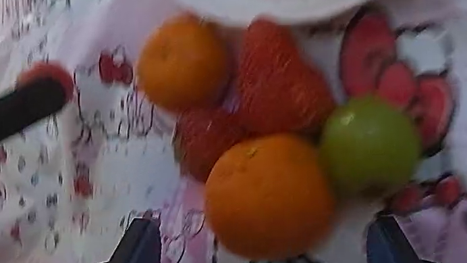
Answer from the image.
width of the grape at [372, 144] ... 31 mm.
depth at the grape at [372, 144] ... 118 mm.
